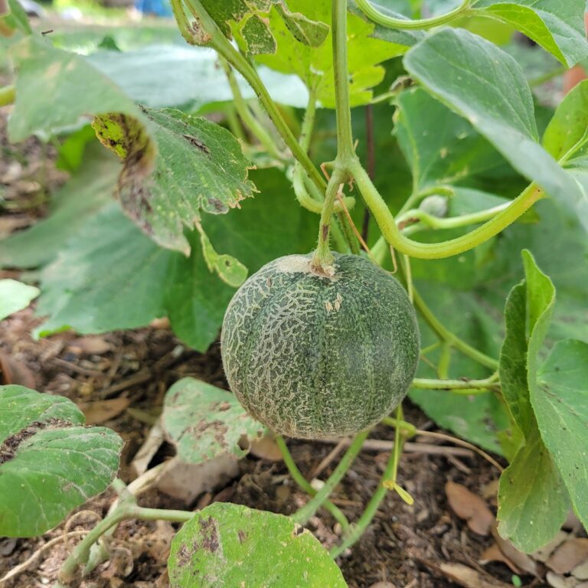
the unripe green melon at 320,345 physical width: 90 mm
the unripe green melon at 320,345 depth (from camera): 414 mm
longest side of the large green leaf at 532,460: 149 mm
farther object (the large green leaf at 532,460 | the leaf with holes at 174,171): The large green leaf
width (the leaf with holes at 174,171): 71 mm
